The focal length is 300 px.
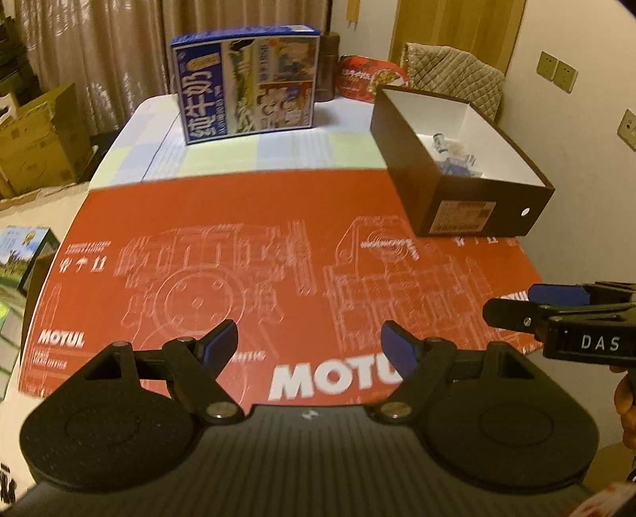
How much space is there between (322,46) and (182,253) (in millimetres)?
594

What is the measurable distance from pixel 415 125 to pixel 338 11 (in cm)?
97.7

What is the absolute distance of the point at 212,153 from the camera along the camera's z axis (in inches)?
21.08

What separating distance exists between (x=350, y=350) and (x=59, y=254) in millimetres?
463

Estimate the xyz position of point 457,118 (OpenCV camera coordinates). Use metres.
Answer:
(0.358, -0.325, 0.605)

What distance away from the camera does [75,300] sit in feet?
1.014

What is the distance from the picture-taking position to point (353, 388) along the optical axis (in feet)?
0.922

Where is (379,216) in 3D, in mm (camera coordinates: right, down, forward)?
(107, -56, 452)

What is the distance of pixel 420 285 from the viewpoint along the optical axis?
0.370 metres

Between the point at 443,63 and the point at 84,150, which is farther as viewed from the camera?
the point at 84,150

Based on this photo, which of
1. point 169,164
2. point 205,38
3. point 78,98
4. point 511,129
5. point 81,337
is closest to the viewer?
point 81,337

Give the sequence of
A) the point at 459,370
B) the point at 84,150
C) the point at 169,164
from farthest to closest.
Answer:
1. the point at 84,150
2. the point at 169,164
3. the point at 459,370

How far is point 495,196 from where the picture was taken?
0.365m

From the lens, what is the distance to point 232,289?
0.348 metres

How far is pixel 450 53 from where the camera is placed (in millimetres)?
700

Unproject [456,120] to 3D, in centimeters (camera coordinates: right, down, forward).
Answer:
(35.6, -32.2, 61.1)

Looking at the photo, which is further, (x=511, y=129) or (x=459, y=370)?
(x=511, y=129)

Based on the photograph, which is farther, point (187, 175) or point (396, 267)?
point (187, 175)

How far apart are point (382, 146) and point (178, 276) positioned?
0.448 meters

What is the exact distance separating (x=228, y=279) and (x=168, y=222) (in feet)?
0.496

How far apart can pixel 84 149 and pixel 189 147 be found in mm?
951

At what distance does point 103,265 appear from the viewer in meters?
0.352

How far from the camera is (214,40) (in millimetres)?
401
